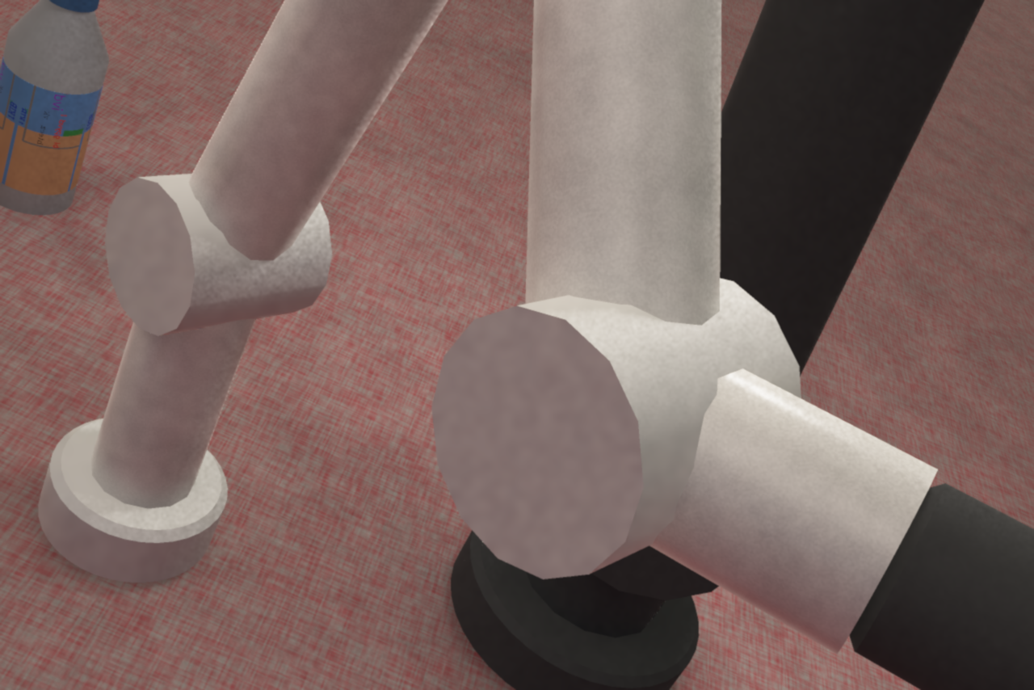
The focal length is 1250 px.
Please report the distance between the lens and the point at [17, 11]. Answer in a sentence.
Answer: Seen from the camera, the point at [17, 11] lies at a depth of 0.945 meters.
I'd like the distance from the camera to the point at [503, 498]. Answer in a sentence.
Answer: The distance from the camera to the point at [503, 498] comes out to 0.287 meters.
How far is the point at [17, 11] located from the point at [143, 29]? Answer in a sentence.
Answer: The distance of the point at [17, 11] from the point at [143, 29] is about 0.099 meters.
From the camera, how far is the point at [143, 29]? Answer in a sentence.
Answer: The point at [143, 29] is at a depth of 1.007 meters.
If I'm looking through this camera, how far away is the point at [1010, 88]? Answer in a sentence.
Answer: In this image, the depth of the point at [1010, 88] is roughly 2.178 meters.
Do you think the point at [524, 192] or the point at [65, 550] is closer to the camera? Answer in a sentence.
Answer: Between the point at [65, 550] and the point at [524, 192], the nearer to the camera turns out to be the point at [65, 550].
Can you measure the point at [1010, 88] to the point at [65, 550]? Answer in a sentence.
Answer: From the point at [1010, 88] to the point at [65, 550] it is 2.010 meters.
